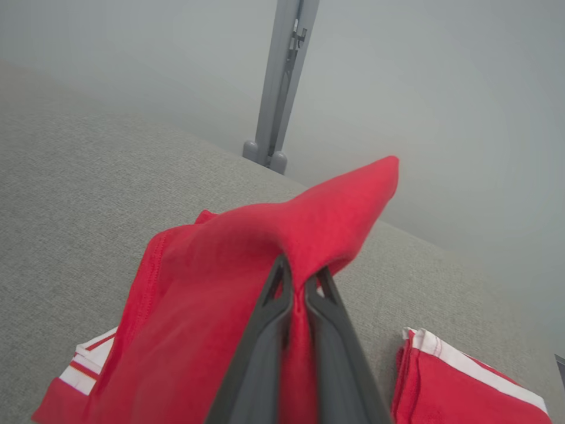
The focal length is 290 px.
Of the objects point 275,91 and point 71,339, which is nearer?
point 71,339

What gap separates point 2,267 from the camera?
0.235m

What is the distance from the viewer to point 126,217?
0.302 meters

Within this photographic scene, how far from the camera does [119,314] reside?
0.748ft

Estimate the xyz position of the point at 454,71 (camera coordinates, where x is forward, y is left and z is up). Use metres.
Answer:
(0.507, -0.299, 0.245)

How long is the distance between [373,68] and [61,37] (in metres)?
0.861

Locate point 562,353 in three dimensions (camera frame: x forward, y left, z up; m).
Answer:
(0.686, -0.743, -0.371)

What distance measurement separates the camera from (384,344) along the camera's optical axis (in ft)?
0.863

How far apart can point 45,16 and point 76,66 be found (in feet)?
0.447

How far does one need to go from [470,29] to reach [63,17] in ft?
3.177

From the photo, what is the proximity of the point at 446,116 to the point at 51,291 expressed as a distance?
2.084 ft

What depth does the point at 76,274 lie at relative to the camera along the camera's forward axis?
24.5 centimetres

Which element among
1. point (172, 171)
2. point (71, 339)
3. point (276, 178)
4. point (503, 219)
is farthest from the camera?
point (503, 219)

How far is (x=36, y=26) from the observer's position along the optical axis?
857mm

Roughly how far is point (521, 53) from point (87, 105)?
686 mm

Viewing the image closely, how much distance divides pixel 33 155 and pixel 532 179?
2.567ft

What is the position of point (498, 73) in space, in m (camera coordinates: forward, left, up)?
(0.478, -0.361, 0.232)

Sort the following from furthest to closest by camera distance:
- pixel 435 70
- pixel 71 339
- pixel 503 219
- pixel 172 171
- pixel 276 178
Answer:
pixel 503 219 > pixel 435 70 > pixel 276 178 > pixel 172 171 > pixel 71 339

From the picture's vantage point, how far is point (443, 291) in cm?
34.6

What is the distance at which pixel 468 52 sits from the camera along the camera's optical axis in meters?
0.483

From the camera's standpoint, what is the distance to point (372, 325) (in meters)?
0.275

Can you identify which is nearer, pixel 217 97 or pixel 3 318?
pixel 3 318
